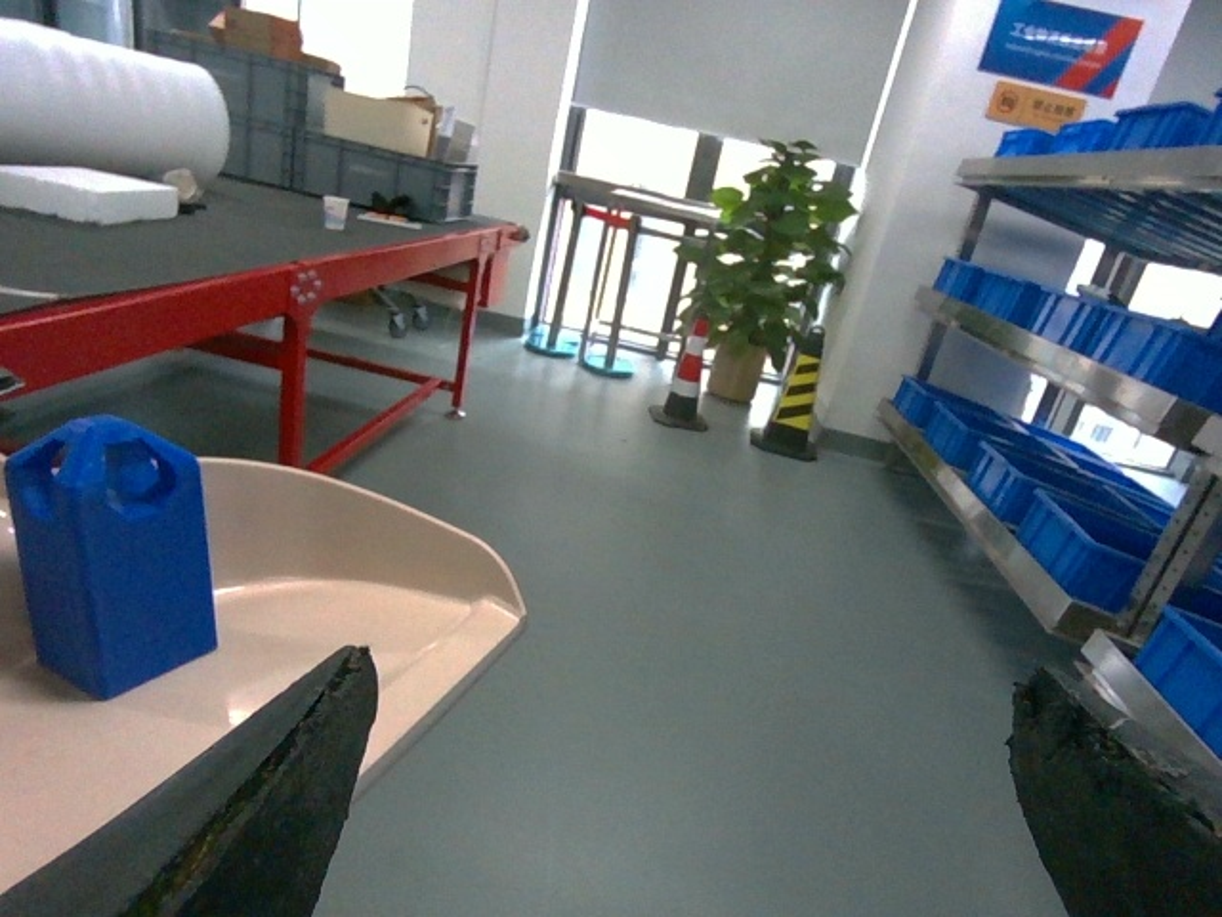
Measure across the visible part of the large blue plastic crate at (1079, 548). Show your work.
True size ≈ 35.8 cm
Endpoints: (1019, 525), (1138, 572)
Size in pixels = sqrt((1138 - 1019)^2 + (572 - 525)^2) = 128 px
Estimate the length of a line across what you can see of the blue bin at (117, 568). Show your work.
True size ≈ 9.6 cm
Endpoints: (93, 417), (136, 685)
Size in pixels = sqrt((136 - 93)^2 + (685 - 417)^2) = 271 px
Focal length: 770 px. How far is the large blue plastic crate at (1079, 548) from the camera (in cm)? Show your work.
Distance = focal length * true size / size in pixels = 770 * 35.8 / 128 = 215.4 cm
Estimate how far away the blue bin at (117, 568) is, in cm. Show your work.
Distance = focal length * true size / size in pixels = 770 * 9.6 / 271 = 27.3 cm
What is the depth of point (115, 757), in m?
0.244
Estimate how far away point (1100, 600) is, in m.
2.000
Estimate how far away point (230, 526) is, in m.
0.340
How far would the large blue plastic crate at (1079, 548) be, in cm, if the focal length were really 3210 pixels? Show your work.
Distance = focal length * true size / size in pixels = 3210 * 35.8 / 128 = 897.8 cm
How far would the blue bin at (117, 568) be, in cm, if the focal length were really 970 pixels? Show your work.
Distance = focal length * true size / size in pixels = 970 * 9.6 / 271 = 34.4 cm
